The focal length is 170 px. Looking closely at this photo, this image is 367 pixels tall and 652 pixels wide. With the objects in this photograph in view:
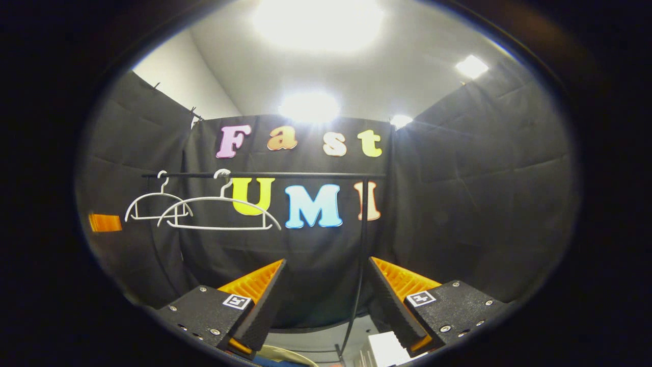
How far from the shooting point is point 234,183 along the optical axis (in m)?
1.094

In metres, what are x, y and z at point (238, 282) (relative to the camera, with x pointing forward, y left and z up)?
(0.088, 0.066, -0.080)

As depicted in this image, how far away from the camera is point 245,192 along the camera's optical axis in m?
1.103

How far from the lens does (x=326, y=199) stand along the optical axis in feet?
3.780

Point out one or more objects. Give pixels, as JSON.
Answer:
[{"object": "white box", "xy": [388, 348]}]

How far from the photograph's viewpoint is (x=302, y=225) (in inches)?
42.98

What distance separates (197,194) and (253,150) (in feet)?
1.991

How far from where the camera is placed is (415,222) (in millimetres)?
1002

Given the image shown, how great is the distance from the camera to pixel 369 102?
8.033ft

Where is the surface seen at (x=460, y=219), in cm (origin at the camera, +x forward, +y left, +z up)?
(62.3, -68.9, -19.0)

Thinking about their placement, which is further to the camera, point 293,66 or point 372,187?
point 293,66

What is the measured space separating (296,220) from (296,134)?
0.749m

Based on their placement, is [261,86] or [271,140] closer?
[271,140]

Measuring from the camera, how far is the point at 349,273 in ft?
3.562

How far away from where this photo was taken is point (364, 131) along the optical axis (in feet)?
4.316

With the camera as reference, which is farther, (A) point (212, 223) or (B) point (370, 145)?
(B) point (370, 145)

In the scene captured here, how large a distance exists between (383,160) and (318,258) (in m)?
1.013

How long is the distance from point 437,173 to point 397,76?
1899 mm
